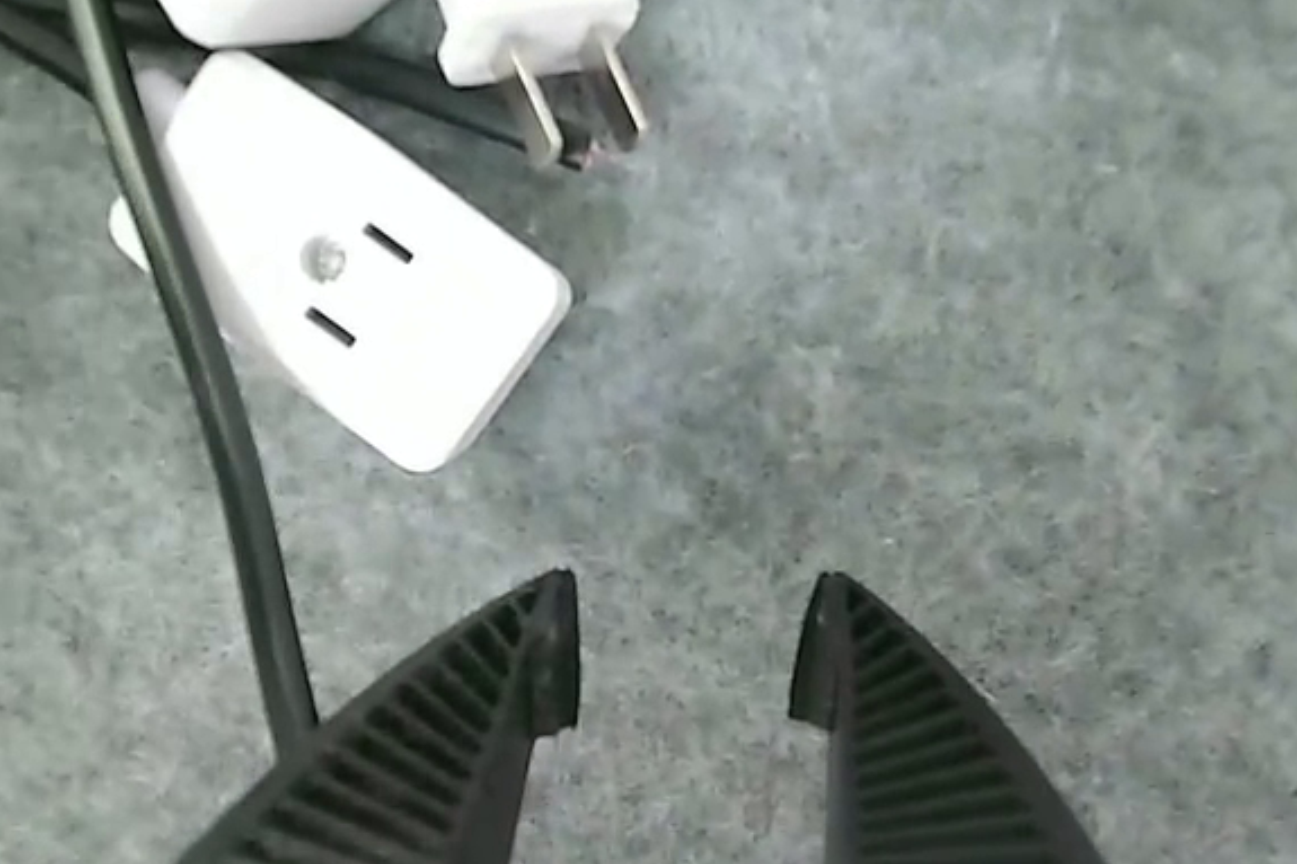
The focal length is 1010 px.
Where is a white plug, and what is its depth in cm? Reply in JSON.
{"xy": [355, 274], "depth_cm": 12.2}
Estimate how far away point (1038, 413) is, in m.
0.151
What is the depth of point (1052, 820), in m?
0.088
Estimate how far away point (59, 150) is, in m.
0.137
